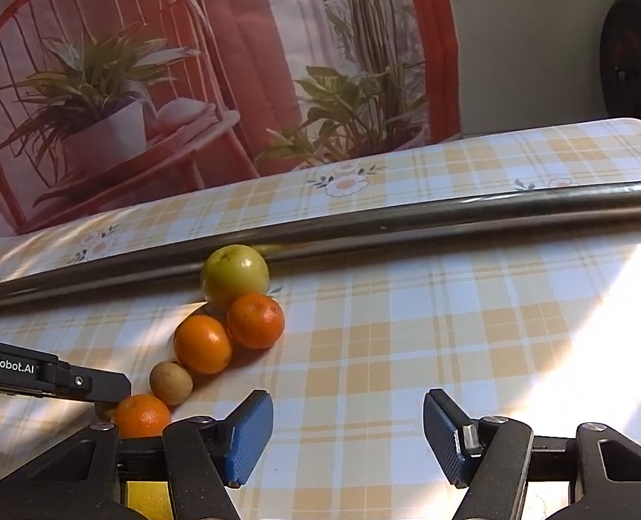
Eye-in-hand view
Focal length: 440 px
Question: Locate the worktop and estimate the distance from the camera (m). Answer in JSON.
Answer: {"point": [640, 306], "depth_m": 0.22}

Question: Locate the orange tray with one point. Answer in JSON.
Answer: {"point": null}

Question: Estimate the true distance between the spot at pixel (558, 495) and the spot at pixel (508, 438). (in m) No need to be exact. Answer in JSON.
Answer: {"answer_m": 0.12}

